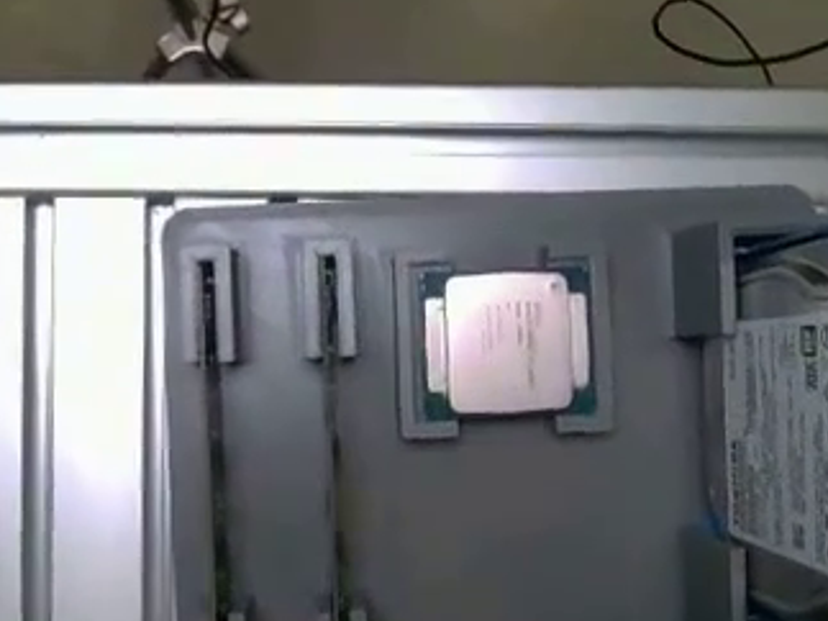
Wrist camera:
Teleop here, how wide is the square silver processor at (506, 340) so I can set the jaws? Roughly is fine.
approx. 5 cm
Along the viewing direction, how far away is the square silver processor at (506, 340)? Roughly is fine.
approx. 30 cm
